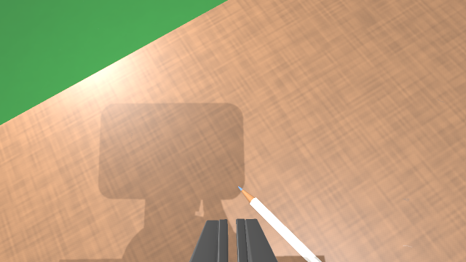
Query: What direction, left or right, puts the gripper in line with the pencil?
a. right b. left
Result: a. right
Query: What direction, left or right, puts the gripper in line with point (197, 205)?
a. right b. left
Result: b. left
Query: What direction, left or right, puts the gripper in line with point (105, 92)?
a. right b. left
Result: b. left
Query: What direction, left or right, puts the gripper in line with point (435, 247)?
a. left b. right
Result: b. right
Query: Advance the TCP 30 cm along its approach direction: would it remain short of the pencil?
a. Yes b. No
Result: b. No
